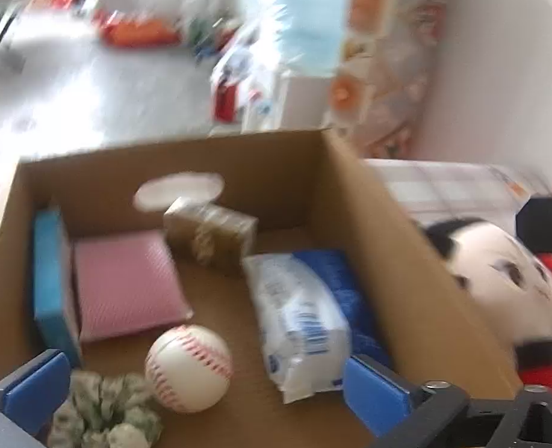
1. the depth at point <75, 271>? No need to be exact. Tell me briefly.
Judging by eye, point <75, 271> is 13 in from the camera.
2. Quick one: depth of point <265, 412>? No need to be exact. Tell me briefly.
From the lens, point <265, 412> is about 11 in away.
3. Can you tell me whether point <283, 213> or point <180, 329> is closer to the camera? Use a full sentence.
Comparing how far point <283, 213> and point <180, 329> are from the camera, the nearer is point <180, 329>.
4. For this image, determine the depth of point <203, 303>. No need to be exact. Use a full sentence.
The distance from the camera to point <203, 303> comes out to 14 in.
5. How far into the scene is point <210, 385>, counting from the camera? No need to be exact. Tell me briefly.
The camera sees point <210, 385> at a depth of 10 in.
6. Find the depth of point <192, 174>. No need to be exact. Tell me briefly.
Point <192, 174> is at a depth of 15 in.
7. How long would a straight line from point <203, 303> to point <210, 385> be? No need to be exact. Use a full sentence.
A straight line from point <203, 303> to point <210, 385> would be 4 in long.
